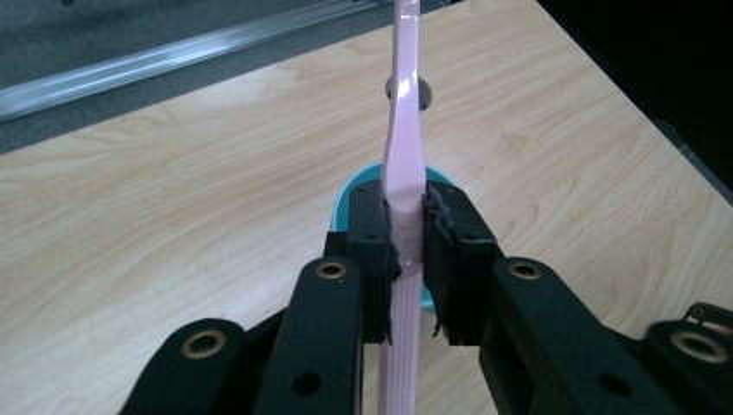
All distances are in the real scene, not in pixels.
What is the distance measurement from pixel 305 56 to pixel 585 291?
13.75 inches

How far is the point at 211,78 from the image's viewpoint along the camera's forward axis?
1.132 metres

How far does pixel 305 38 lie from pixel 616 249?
3.899 feet

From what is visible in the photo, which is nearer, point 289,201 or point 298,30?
point 289,201

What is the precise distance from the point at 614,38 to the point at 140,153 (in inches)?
35.40

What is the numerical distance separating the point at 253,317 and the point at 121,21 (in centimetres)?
126.5

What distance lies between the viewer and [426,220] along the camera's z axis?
3.92 inches

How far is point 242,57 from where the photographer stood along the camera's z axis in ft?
3.899

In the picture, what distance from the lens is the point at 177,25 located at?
1.171 meters

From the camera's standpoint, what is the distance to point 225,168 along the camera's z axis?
0.313 metres

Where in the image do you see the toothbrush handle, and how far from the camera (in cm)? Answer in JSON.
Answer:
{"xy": [407, 173], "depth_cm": 10.1}

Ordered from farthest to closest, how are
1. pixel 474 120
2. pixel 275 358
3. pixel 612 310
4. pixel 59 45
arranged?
pixel 59 45 → pixel 474 120 → pixel 612 310 → pixel 275 358

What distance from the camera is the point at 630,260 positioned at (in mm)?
361

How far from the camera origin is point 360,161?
343 mm

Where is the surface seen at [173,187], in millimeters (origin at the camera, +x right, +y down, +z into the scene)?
(-153, -15, 298)

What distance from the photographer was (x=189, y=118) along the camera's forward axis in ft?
1.068

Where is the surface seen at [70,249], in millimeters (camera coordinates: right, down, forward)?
(-210, 31, 265)

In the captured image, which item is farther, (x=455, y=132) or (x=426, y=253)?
(x=455, y=132)
